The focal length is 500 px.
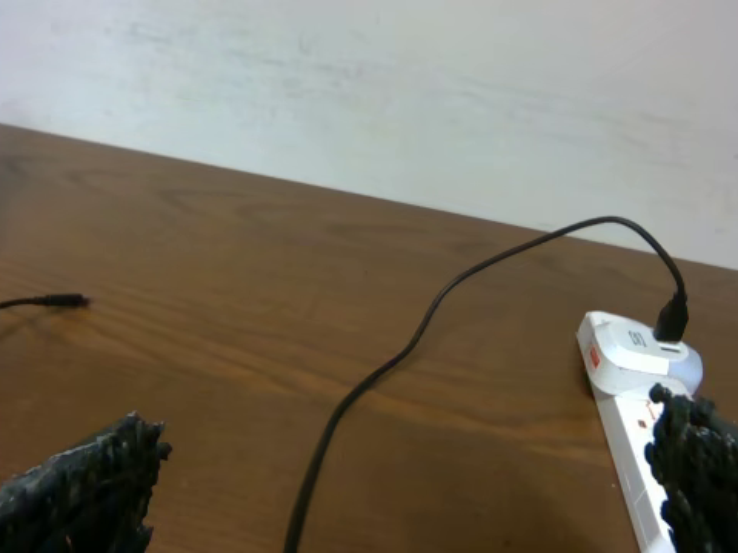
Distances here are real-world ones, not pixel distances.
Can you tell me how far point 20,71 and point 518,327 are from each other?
0.673m

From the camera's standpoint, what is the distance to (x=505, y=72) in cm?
52.7

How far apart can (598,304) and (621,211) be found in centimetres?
17.1

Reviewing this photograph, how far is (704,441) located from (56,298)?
417mm

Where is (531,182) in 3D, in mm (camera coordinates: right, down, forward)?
(192, -112, 580)

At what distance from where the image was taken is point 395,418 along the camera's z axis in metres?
0.322

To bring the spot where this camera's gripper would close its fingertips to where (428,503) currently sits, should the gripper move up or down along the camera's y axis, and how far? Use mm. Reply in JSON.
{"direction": "down", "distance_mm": 90}

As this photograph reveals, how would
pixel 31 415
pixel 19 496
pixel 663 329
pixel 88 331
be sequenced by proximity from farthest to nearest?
pixel 88 331
pixel 663 329
pixel 31 415
pixel 19 496

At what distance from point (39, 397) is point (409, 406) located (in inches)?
8.95

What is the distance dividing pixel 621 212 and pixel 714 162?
10.6 cm

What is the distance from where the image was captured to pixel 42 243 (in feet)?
1.484

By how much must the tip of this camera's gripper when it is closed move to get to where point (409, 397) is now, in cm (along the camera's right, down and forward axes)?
(2.4, 4.8, 24.5)

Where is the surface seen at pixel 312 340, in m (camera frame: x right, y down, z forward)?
(-0.042, 0.048, 0.380)

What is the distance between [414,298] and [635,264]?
286 millimetres

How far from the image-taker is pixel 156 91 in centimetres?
61.3

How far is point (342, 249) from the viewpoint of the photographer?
1.649ft

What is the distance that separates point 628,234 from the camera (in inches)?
23.09

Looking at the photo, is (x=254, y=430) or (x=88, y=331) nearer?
(x=254, y=430)

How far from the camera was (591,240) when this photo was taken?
1.958ft

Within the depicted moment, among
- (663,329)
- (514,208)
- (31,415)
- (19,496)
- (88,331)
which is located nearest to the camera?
(19,496)

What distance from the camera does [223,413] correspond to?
0.310m

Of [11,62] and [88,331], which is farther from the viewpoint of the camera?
[11,62]

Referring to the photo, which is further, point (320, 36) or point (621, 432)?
point (320, 36)

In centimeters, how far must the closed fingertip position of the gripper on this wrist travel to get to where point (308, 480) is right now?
20.1

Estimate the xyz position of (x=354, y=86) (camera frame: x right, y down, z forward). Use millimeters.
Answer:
(-16, -215, 564)

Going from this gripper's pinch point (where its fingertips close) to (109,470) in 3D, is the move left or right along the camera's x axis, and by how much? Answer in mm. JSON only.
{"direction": "left", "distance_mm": 46}

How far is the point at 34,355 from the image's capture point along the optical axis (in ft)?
1.099
